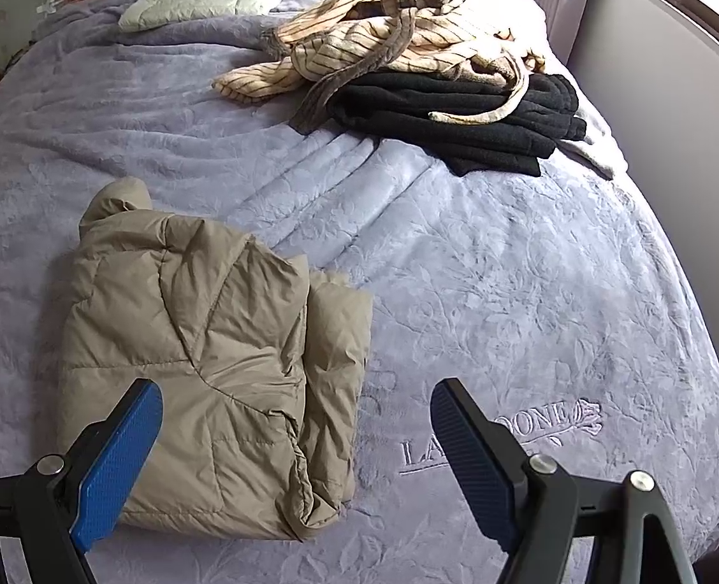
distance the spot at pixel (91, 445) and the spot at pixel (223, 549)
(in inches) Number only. 12.1
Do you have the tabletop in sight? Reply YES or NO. NO
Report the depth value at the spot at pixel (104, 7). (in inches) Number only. 36.3
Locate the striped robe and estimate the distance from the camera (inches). (369, 37), 21.8 in
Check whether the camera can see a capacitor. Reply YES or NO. NO
